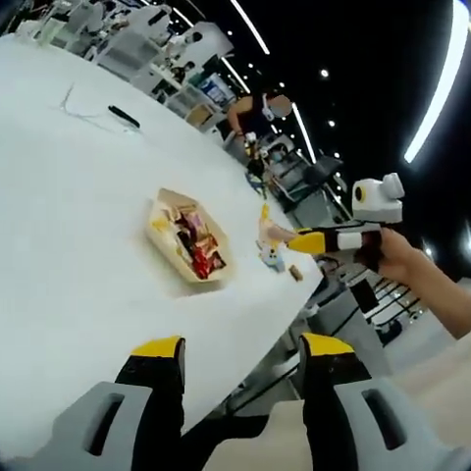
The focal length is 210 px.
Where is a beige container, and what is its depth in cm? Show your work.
Position in the image: (168, 196)
Endpoints: (156, 199), (226, 280)
Size in pixels = √((226 − 156)² + (280 − 199)²) = 107 px
Actual size ≈ 20.7 cm
Depth = focal length × actual size / size in pixels = 210 × 20.7 / 107 = 40.6 cm
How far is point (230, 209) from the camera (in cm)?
72.2
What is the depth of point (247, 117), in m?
1.517
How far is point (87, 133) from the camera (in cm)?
29.7
